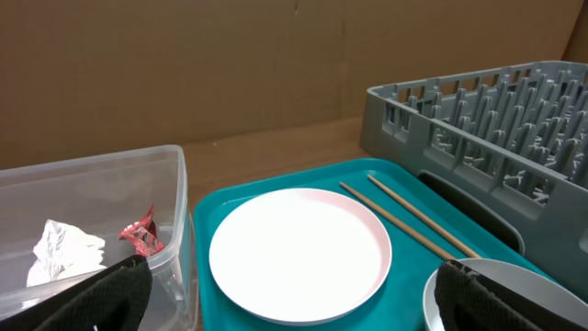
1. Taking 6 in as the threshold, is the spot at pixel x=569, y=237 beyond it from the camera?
yep
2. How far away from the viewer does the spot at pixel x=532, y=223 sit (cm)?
about 28.4 cm
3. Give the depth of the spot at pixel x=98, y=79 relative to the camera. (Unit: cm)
about 49.7 cm
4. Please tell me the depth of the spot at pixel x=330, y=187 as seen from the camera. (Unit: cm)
about 42.6 cm
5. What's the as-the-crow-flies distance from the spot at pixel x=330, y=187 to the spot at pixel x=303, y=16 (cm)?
about 33.0 cm
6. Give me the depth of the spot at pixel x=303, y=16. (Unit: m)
about 0.546 m
